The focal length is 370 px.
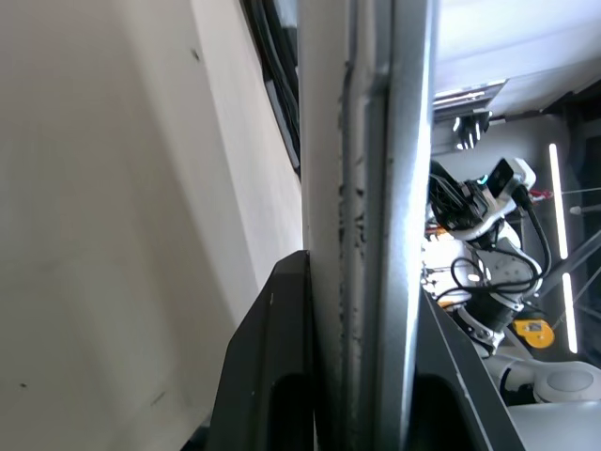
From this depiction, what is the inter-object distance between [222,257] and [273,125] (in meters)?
0.224

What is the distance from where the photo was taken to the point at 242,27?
34.9cm

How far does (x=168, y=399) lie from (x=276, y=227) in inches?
7.73

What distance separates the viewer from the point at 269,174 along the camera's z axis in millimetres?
342

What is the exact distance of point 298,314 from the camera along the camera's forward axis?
0.218ft

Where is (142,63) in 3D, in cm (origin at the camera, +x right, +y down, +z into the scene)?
(-7.3, -7.6, 16.9)

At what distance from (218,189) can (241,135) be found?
8.1cm

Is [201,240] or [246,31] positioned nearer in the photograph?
[201,240]

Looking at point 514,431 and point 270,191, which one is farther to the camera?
point 270,191

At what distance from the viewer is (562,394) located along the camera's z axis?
0.375 metres

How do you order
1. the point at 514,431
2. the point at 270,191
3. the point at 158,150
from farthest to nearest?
the point at 270,191 → the point at 158,150 → the point at 514,431

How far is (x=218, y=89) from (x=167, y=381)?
0.625 ft

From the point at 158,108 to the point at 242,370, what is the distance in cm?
15.1

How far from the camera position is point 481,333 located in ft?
1.610

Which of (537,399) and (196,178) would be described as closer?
(196,178)

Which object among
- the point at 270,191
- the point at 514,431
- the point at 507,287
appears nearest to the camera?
the point at 514,431

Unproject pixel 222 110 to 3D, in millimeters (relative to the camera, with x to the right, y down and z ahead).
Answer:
(-53, -80, 252)

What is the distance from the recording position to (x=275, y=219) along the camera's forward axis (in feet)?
1.057

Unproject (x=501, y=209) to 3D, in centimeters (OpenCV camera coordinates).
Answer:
(25.6, -2.2, 46.5)

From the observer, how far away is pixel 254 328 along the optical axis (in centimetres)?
6.6

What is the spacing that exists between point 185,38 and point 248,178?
100 millimetres

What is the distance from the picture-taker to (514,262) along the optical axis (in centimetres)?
47.9

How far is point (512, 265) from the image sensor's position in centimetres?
48.0
